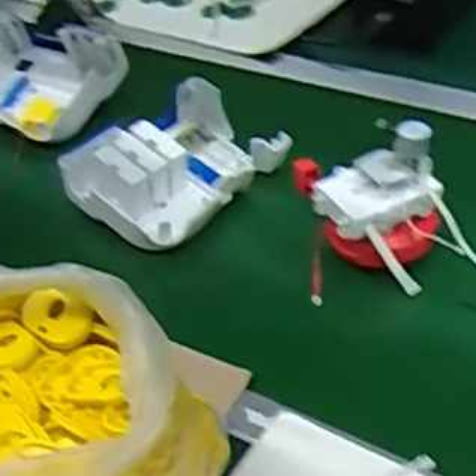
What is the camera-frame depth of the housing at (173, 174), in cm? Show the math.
Edges: (117, 234), (283, 132)
True size across the line of sight ≈ 19.2 cm
Size in the image = √((283 - 117)² + (234 - 132)²) = 195 px
Focal length ≈ 840 px
Depth = focal length × true size / size in the image = 840 × 19.2 / 195 = 82.7 cm
